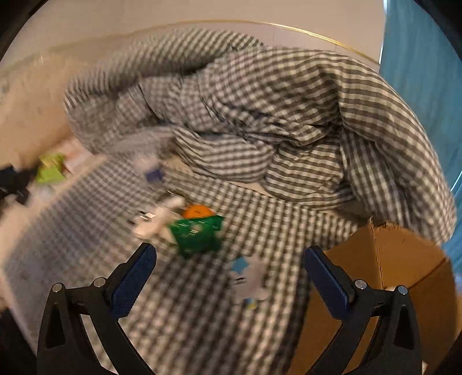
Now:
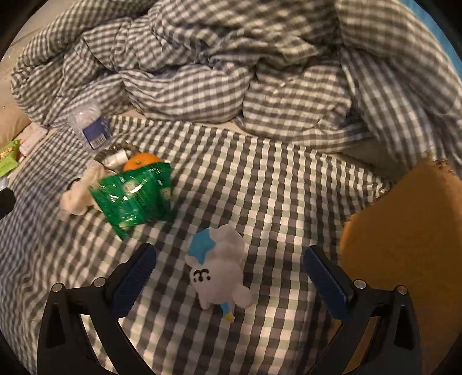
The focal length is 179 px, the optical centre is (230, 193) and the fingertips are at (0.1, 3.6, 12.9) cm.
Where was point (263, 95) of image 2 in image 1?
[282, 167]
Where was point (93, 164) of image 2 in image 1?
[157, 204]
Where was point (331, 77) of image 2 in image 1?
[331, 155]
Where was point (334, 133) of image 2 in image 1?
[329, 196]
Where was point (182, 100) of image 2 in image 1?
[224, 163]
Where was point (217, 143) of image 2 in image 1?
[248, 201]
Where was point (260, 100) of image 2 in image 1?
[280, 170]
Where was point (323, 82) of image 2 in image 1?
[325, 158]
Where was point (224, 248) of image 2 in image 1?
[254, 267]
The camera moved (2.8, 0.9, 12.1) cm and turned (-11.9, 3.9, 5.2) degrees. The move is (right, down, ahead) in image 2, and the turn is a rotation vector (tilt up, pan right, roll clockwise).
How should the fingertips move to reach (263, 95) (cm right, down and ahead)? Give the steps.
Match in image 1: (282, 167)
Lens distortion: too large to triangulate
Estimated depth ≈ 24.9 cm
Right of the camera ≈ 5.1 cm
Down from the camera ≈ -15.4 cm
From the fingertips = (right, down, depth) − fingertips = (5.1, -15.4, 24.9) − (0.1, 3.6, 12.9) = (5.0, -19.0, 12.0) cm
If I closed now, would that point be between the fingertips? no
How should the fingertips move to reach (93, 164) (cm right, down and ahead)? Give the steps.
Match in image 1: (157, 204)
Lens distortion: too large to triangulate
Estimated depth ≈ 16.0 cm
Right of the camera ≈ -15.9 cm
Down from the camera ≈ -3.4 cm
From the fingertips = (right, down, depth) − fingertips = (-15.9, -3.4, 16.0) − (0.1, 3.6, 12.9) = (-16.0, -7.0, 3.1) cm
If I closed now, would that point be between the fingertips? no
